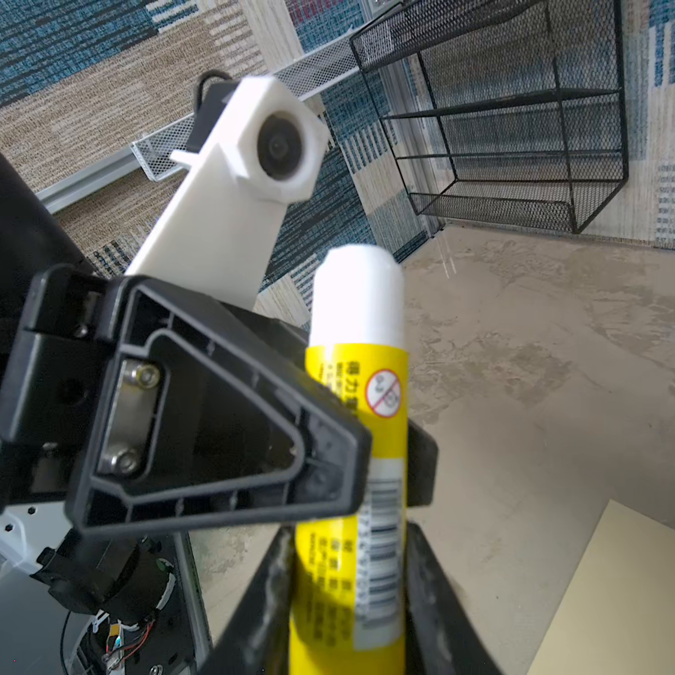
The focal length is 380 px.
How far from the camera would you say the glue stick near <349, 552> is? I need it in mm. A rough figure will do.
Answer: approximately 75 mm
